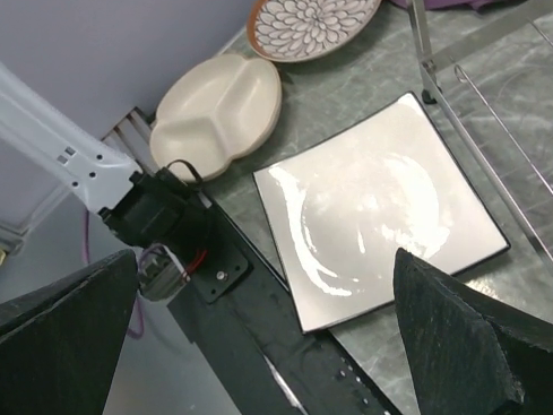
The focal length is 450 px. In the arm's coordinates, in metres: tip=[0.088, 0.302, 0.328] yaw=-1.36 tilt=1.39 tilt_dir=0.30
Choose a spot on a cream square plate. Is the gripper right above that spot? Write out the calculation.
Cream square plate: pixel (378, 189)
Going straight down, the gripper lands at: (426, 377)
Offset right in the image ≈ -0.020 m
Offset up in the image ≈ 0.193 m
Image right, in the arm's axes = (cos(yaw), sin(yaw)) = (cos(-1.36), sin(-1.36)) = (0.209, -0.978)
Image up, in the arm's axes = (-sin(yaw), cos(yaw)) = (0.978, 0.209)
Move = offset right × image right + offset up × image up = -0.020 × (0.209, -0.978) + 0.193 × (0.978, 0.209) = (0.185, 0.060) m
Target = tip + move = (0.088, 0.302) + (0.185, 0.060) = (0.273, 0.362) m
Length of the move = √(0.185² + 0.060²) = 0.194 m
Lined up (within 0.02 m)? 0.194 ≥ 0.02, so no
